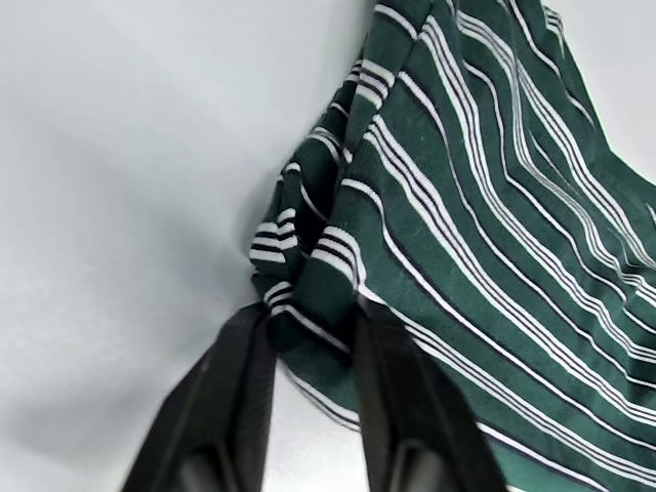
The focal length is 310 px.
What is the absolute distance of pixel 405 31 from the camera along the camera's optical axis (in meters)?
0.111

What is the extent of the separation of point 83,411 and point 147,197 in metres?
0.058

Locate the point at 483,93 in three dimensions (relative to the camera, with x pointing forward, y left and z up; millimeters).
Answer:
(148, -75, 83)

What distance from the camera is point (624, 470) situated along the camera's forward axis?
18.2 centimetres

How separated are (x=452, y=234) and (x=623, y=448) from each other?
0.189 meters

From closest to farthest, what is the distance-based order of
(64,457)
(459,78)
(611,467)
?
(64,457), (459,78), (611,467)

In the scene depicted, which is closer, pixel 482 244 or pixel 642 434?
pixel 482 244

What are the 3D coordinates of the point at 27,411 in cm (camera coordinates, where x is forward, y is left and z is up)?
(7.5, 7.3, -3.5)

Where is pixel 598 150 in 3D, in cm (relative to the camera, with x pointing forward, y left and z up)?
(21.6, -19.0, 8.3)

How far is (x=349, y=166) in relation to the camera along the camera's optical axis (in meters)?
0.098

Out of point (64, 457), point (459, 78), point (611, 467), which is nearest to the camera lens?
point (64, 457)

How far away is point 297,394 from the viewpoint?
107 millimetres

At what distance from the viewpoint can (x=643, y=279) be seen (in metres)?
0.222

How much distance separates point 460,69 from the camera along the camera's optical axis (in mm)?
133

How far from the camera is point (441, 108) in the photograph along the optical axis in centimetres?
12.4

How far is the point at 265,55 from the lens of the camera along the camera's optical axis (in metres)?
0.104

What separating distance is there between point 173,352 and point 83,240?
0.038 meters

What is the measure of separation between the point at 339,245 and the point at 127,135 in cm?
6.4

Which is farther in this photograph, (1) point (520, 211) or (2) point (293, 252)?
(1) point (520, 211)

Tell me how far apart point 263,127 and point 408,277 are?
0.245 ft

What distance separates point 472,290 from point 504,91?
4.17 inches

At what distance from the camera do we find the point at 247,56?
10.1 centimetres
